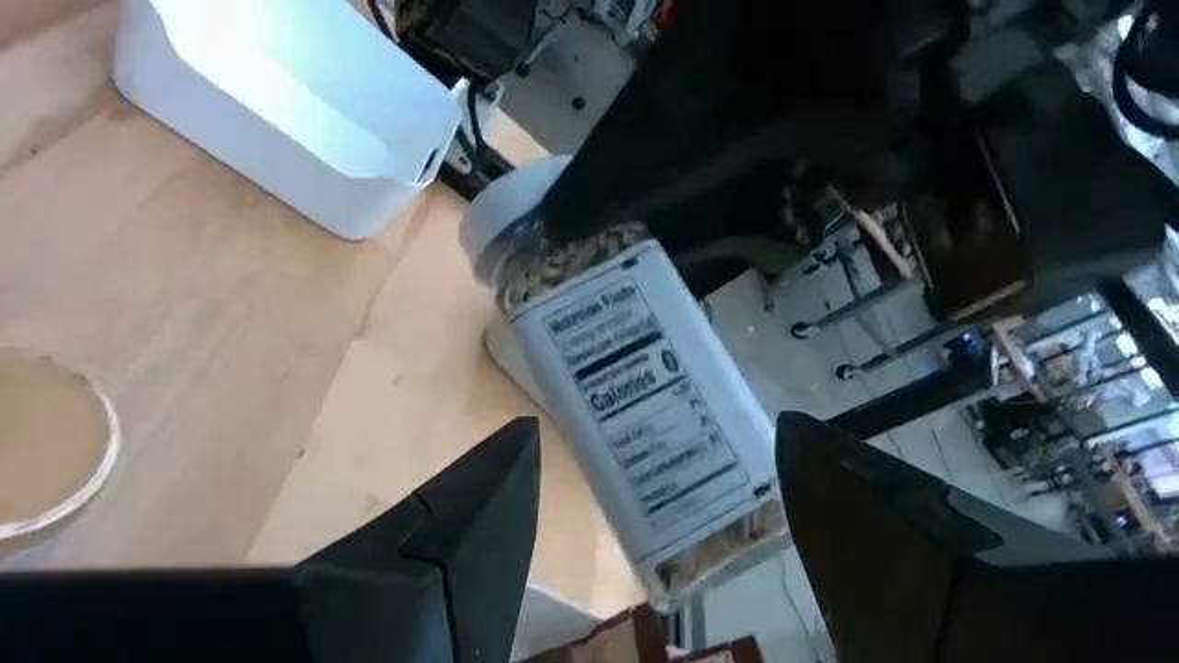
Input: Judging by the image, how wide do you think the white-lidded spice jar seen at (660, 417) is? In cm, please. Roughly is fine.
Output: 4
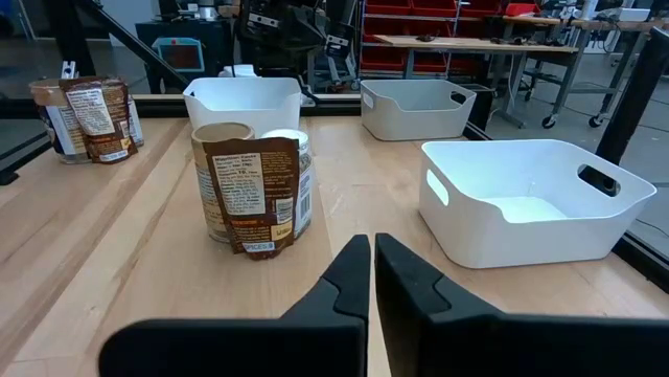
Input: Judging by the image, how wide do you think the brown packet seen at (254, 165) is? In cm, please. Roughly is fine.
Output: 7
